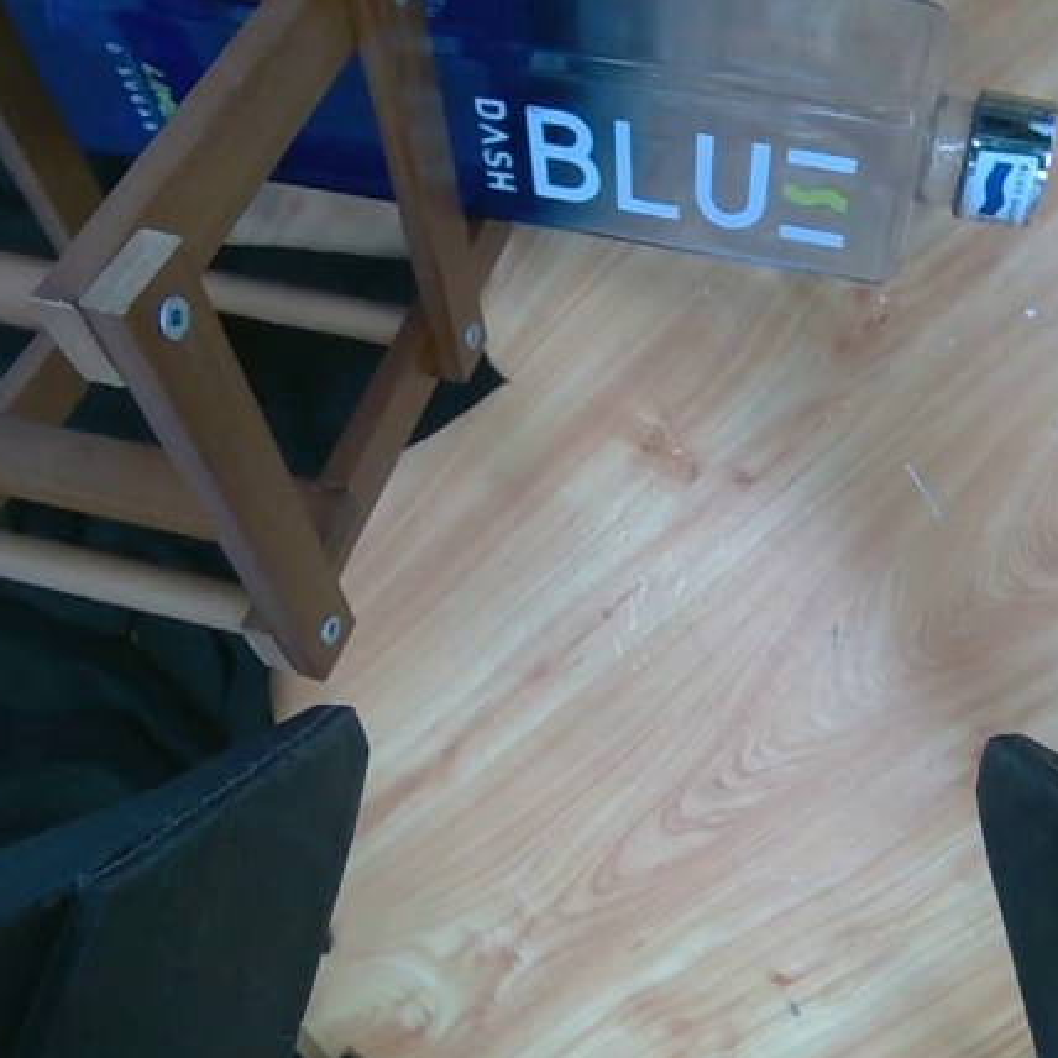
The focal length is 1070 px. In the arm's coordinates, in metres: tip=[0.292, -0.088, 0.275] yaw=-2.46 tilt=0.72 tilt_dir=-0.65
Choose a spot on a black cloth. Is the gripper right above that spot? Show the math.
Black cloth: at (38, 700)
Spot straight below the gripper: (815, 532)
Error right in the picture ≈ -0.310 m
Error up in the picture ≈ -0.078 m
Picture right, in the arm's axes = (cos(yaw), sin(yaw)) = (cos(-2.46), sin(-2.46)) = (-0.777, -0.630)
Picture up, in the arm's axes = (-sin(yaw), cos(yaw)) = (0.630, -0.777)
Move = error right · picture right + error up · picture up = -0.310 · (-0.777, -0.630) + (-0.078) · (0.630, -0.777) = (0.192, 0.256) m
Target = tip + move = (0.292, -0.088) + (0.192, 0.256) = (0.484, 0.168) m
Length of the move = √(0.192² + 0.256²) = 0.320 m
Lined up (within 0.02 m)? 0.320 ≥ 0.02, so no
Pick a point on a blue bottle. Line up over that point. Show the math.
Blue bottle: at (735, 127)
Spot straight below the gripper: (815, 532)
Error right in the picture ≈ -0.017 m
Error up in the picture ≈ 0.118 m
Picture right, in the arm's axes = (cos(yaw), sin(yaw)) = (cos(-2.46), sin(-2.46)) = (-0.777, -0.630)
Picture up, in the arm's axes = (-sin(yaw), cos(yaw)) = (0.630, -0.777)
Move = error right · picture right + error up · picture up = -0.017 · (-0.777, -0.630) + 0.118 · (0.630, -0.777) = (0.088, -0.081) m
Target = tip + move = (0.292, -0.088) + (0.088, -0.081) = (0.380, -0.169) m
Length of the move = √(0.088² + (-0.081)²) = 0.120 m
Lined up before moving (within 0.02 m)? 0.120 ≥ 0.02, so no
